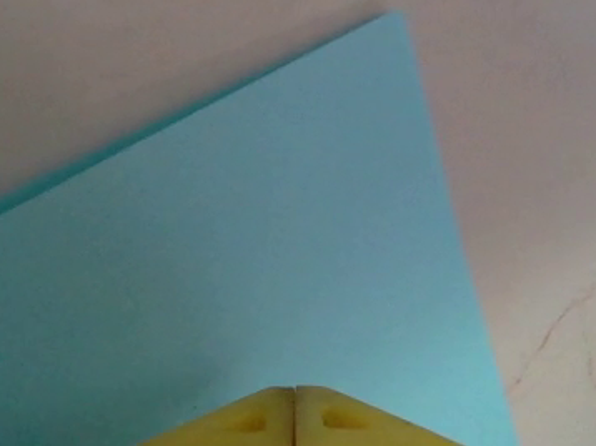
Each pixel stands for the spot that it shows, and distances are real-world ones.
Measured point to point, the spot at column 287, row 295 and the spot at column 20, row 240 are 4.6 centimetres apart.
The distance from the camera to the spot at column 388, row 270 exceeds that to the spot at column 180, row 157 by 2.6 centimetres.
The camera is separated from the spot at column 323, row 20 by 10.9 centimetres.
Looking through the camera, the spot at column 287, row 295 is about 11.6 centimetres away.
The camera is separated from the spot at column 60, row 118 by 9.1 centimetres.
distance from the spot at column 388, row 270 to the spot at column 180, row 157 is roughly 4.8 centimetres
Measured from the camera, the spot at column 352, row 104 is 11.5 centimetres away.
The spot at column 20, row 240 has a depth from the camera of 9.2 centimetres.
